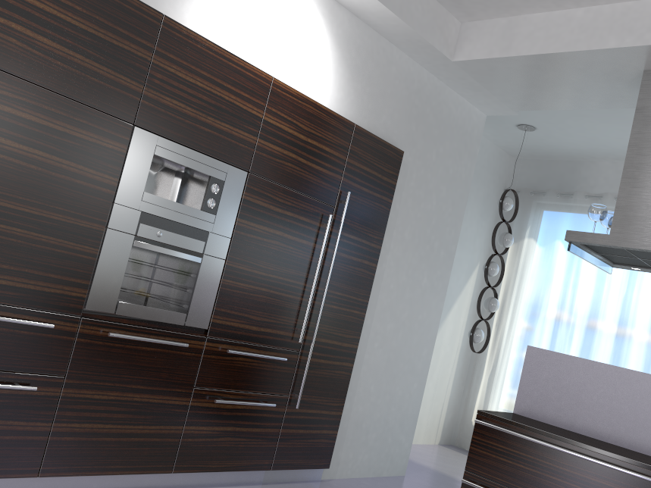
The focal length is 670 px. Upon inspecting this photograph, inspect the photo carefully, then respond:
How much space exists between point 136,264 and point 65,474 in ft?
3.63

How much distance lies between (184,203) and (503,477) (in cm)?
241

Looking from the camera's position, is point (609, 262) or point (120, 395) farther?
point (609, 262)

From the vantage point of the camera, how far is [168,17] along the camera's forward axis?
11.4ft

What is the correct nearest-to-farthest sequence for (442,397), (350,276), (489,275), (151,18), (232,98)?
(151,18), (232,98), (350,276), (489,275), (442,397)

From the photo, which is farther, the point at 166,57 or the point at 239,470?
the point at 239,470

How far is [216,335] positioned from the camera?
396cm

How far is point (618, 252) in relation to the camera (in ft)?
14.7

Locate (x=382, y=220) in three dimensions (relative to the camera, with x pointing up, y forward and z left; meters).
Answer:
(0.17, 4.96, -0.42)

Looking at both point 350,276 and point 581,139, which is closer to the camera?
point 350,276

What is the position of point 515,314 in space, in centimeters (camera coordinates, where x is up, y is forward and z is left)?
(-81, 767, -217)

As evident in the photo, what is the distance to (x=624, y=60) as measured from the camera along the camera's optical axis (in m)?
4.29

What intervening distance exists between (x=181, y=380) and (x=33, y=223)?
1243mm

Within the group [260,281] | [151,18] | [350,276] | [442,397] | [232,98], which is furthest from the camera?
[442,397]

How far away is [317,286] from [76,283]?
172cm

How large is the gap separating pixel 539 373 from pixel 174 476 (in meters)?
2.34

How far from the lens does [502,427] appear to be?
3.88 m

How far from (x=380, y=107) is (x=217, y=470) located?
8.92ft

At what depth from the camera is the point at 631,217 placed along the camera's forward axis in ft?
13.8

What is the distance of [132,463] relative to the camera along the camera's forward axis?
3634 mm

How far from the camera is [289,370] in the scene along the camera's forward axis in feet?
14.6

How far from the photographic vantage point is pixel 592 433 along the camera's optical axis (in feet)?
13.1

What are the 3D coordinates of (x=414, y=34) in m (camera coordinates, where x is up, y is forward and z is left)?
(1.45, 4.66, -0.61)
